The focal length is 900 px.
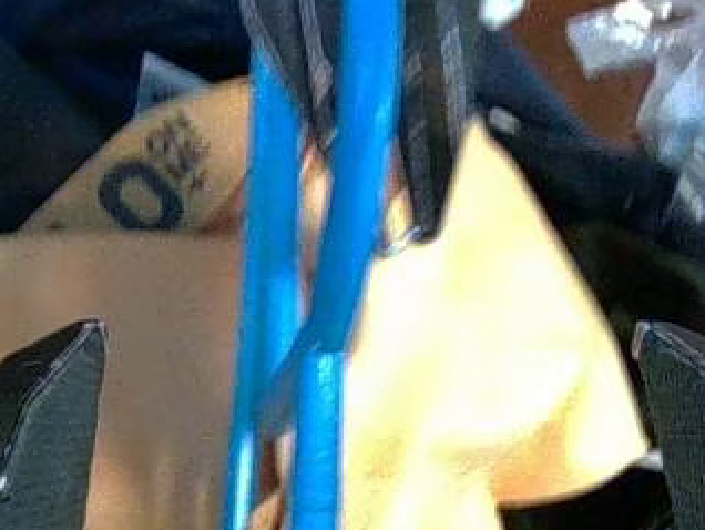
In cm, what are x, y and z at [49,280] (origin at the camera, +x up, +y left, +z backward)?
(-0.3, 6.1, -17.7)

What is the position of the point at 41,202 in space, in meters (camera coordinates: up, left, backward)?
(0.014, 0.071, -0.200)

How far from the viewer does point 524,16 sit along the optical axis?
401 millimetres

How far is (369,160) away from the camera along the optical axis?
8.9 centimetres

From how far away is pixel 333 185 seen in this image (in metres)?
0.091

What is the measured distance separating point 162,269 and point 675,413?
10.9 cm

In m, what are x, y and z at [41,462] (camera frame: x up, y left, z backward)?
(-0.019, 0.030, -0.085)

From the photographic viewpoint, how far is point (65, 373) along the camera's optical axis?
0.310 ft

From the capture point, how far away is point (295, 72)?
0.107 metres

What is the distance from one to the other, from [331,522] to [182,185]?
10.4 centimetres

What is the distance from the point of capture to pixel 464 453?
0.515 ft

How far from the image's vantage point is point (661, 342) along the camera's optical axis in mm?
110

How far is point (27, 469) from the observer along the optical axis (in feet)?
0.268

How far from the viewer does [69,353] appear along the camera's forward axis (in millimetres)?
97

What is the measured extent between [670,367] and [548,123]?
6.76 inches

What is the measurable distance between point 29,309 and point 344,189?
0.106 meters

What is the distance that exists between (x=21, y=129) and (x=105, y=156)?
2.7 cm

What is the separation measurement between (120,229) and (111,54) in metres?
0.068
